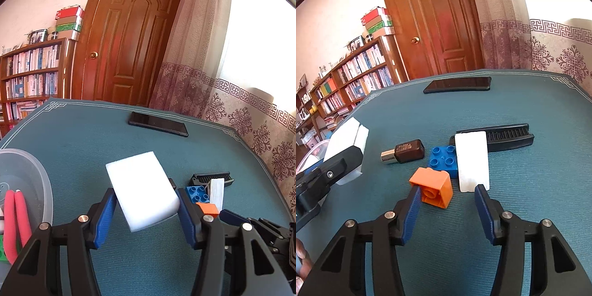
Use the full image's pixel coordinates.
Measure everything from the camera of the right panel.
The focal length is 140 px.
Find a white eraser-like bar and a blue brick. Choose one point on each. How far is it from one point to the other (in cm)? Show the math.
White eraser-like bar: at (473, 159), depth ≈ 12.8 cm
Blue brick: at (443, 160), depth ≈ 14.2 cm
Gap in the image plane ≈ 2.8 cm
Depth gap = 14.2 − 12.8 = 1.4 cm
Distance = √(gap in the image plane² + depth gap²) = √(2.8² + 1.4²) = 3.1 cm
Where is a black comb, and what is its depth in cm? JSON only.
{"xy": [508, 136], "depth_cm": 14.7}
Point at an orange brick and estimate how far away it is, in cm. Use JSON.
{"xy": [434, 188], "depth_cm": 10.6}
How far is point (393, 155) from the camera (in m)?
0.17
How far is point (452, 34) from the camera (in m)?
0.86
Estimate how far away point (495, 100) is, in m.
0.23
